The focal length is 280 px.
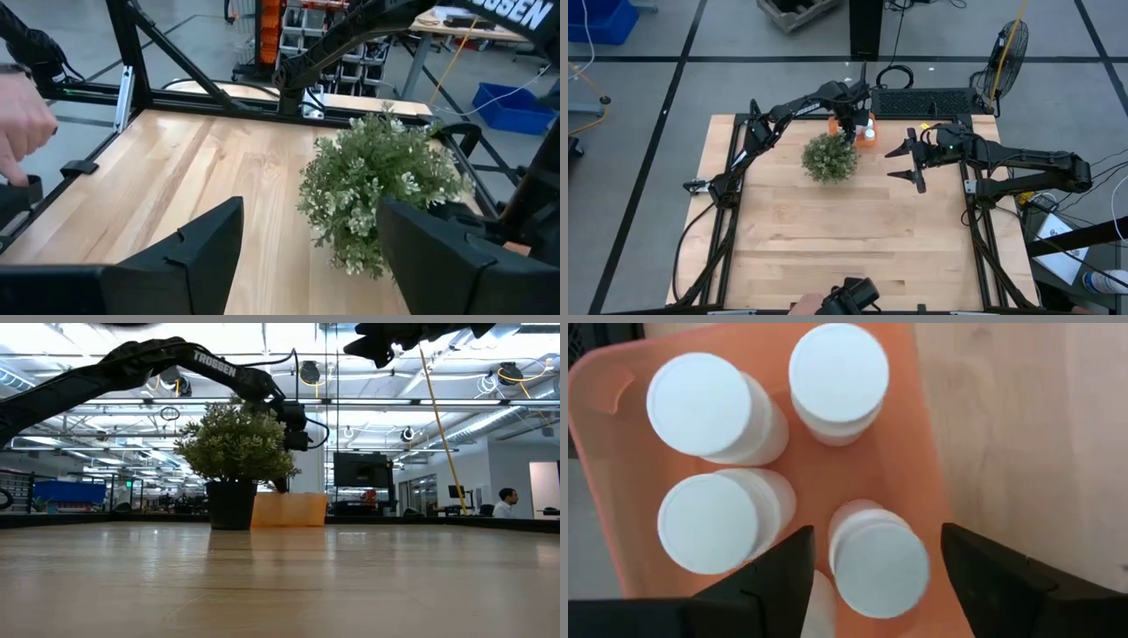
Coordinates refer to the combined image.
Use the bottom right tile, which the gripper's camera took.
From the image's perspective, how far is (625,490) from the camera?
0.14 meters

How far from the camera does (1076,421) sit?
0.18 metres

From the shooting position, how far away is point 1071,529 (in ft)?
0.59

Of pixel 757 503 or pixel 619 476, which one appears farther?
pixel 619 476

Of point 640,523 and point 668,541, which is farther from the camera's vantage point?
point 640,523

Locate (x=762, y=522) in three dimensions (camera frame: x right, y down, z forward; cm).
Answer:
(-3.1, 1.3, 9.9)

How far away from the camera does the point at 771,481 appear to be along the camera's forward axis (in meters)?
0.13

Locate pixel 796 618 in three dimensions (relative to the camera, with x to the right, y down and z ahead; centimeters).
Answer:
(-1.5, 3.9, 8.1)

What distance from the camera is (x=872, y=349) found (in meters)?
0.09

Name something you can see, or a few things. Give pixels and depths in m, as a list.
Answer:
- orange basket [905, 454]: 0.171 m

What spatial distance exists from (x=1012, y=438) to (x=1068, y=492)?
0.05 m

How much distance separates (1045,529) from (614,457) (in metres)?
0.25

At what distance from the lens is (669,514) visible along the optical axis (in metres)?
0.09

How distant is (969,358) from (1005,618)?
154 millimetres

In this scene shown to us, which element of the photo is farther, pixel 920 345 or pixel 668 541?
pixel 920 345

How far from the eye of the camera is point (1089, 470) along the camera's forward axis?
179mm

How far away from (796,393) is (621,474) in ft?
0.36

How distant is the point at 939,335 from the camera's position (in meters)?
0.17
